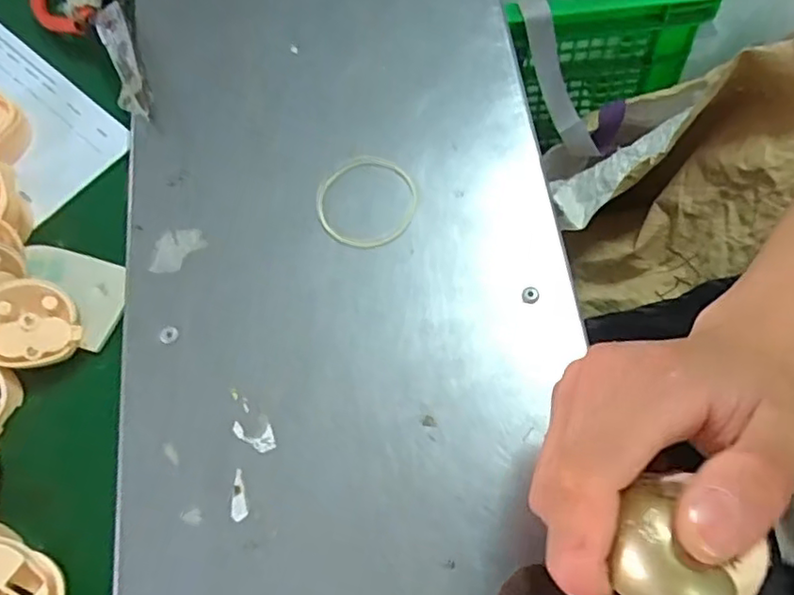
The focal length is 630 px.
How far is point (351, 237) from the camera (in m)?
0.353
